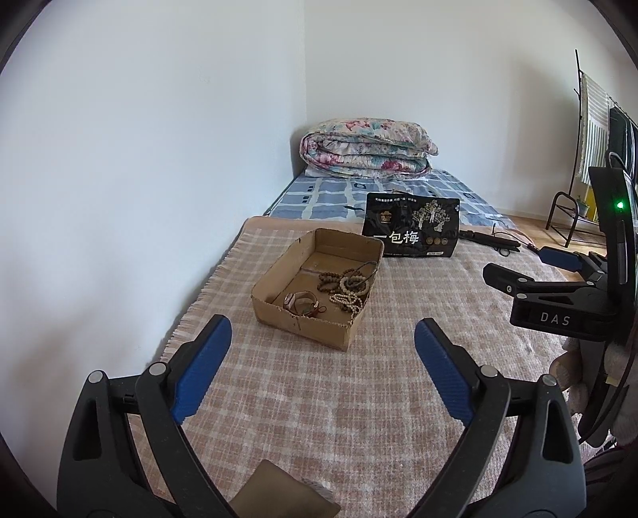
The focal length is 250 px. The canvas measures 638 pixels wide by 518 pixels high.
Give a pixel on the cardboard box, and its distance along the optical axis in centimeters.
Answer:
(315, 325), 33.3 centimeters

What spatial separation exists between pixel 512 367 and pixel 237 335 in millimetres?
465

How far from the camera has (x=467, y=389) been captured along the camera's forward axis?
58 mm

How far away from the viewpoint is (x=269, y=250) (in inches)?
23.84

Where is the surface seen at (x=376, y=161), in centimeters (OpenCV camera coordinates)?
(30.2, -47.8, 123.3)

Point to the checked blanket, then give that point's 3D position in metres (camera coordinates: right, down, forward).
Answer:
[319, 398], at (-0.001, 0.195, 0.284)

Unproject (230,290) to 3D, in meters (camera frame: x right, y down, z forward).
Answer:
(-0.182, 0.080, 0.472)

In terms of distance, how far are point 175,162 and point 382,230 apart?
0.458 meters

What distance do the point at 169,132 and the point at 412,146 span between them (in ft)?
3.748

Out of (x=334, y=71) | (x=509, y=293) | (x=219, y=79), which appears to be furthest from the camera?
(x=334, y=71)

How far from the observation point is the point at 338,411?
266mm

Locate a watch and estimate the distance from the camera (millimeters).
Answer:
[301, 304], 434 millimeters

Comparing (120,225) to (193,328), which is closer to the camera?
(120,225)

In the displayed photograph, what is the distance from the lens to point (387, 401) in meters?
0.275

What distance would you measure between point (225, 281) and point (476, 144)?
1926 mm

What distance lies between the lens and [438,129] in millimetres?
1478

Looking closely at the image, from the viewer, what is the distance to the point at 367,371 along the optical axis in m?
0.317

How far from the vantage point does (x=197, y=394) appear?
74 mm

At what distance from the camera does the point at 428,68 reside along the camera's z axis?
49.17 inches

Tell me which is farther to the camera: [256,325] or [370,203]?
[370,203]
